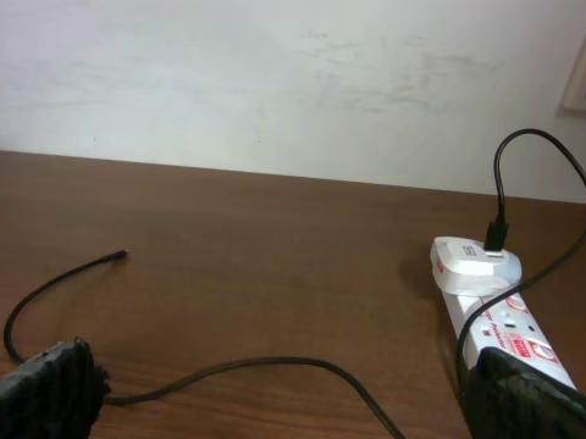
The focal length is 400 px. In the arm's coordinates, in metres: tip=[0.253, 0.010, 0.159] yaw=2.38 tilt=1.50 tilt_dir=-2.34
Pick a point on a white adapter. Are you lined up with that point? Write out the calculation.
White adapter: pixel (476, 273)
Spot straight below the gripper: below the picture
Error right in the picture ≈ 0.170 m
Error up in the picture ≈ 0.210 m
Picture right, in the arm's axes = (cos(yaw), sin(yaw)) = (cos(2.38), sin(2.38)) = (-0.724, 0.690)
Picture up, in the arm's axes = (-sin(yaw), cos(yaw)) = (-0.690, -0.724)
Move = error right · picture right + error up · picture up = 0.170 · (-0.724, 0.690) + 0.210 · (-0.690, -0.724) = (-0.268, -0.035) m
Goal = tip + move = (0.253, 0.010) + (-0.268, -0.035) = (-0.015, -0.025) m
Distance to move = √((-0.268)² + (-0.035)²) = 0.270 m
Lined up (within 0.02 m)? 0.270 ≥ 0.02, so no
